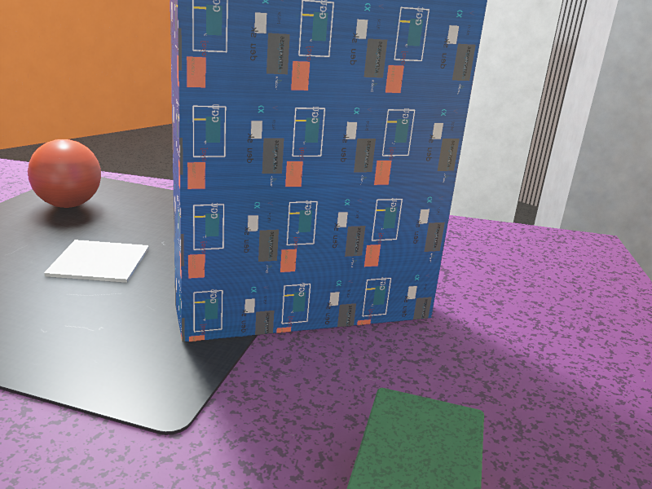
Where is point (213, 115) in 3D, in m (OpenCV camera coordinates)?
(-0.066, -0.075, 0.361)

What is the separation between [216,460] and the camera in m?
0.327

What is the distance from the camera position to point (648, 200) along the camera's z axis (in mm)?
1467

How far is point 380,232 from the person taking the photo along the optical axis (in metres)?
0.430

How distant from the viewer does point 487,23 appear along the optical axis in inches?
87.31

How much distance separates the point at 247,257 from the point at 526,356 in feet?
0.694

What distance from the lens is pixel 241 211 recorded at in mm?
392

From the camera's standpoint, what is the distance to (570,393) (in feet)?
1.337

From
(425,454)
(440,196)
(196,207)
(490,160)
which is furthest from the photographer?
(490,160)

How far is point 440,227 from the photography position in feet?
1.455

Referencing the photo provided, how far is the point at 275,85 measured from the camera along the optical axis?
0.365m

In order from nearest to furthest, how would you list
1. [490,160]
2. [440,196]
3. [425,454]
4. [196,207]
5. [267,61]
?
1. [425,454]
2. [267,61]
3. [196,207]
4. [440,196]
5. [490,160]

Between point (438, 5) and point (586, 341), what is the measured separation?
0.271 metres

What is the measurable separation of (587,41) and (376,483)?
1491 millimetres

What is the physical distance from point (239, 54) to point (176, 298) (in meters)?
0.185

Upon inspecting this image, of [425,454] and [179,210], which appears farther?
[179,210]

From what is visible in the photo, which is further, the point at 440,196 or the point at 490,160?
the point at 490,160

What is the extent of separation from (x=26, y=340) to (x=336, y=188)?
0.226 m

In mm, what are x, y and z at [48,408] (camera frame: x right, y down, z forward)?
(-158, 93, 352)

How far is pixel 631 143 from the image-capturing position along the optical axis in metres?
1.421

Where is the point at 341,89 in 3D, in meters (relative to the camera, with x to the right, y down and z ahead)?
(0.009, -0.095, 0.378)

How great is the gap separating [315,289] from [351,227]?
0.051 metres
